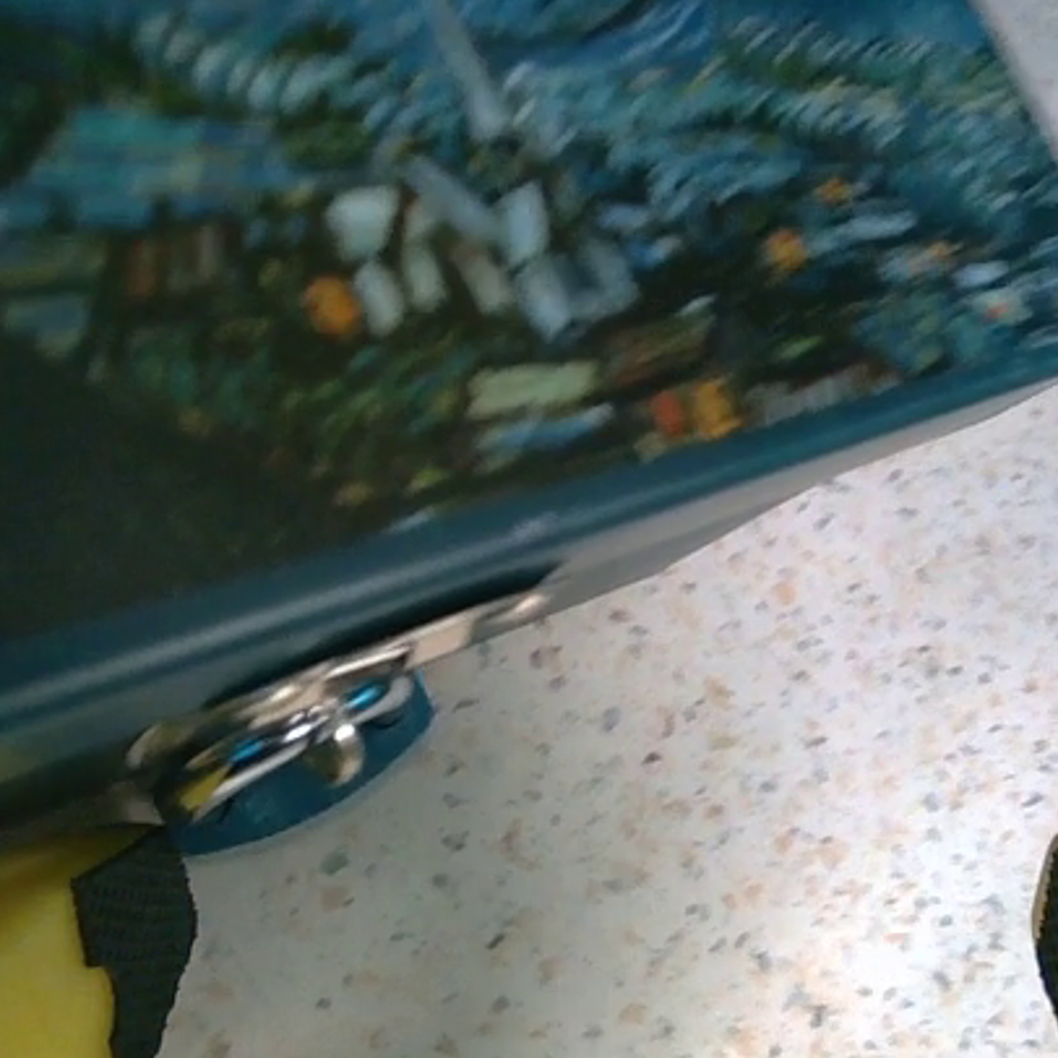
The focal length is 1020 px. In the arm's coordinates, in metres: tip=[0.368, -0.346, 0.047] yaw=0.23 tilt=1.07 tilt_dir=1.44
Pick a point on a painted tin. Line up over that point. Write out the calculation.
Painted tin: at (410, 274)
Going straight down, the gripper lands at: (450, 914)
Error right in the picture ~ -0.040 m
Error up in the picture ~ 0.024 m
Picture right, in the arm's axes = (cos(yaw), sin(yaw)) = (cos(0.23), sin(0.23)) = (0.974, 0.228)
Picture up, in the arm's axes = (-sin(yaw), cos(yaw)) = (-0.228, 0.974)
Move = error right * picture right + error up * picture up = -0.040 * (0.974, 0.228) + 0.024 * (-0.228, 0.974) = (-0.044, 0.014) m
Target = tip + move = (0.368, -0.346) + (-0.044, 0.014) = (0.324, -0.332) m
Length of the move = sqrt((-0.044)**2 + 0.014**2) = 0.046 m
Lined up already (within 0.02 m)? 0.046 >= 0.02, so no
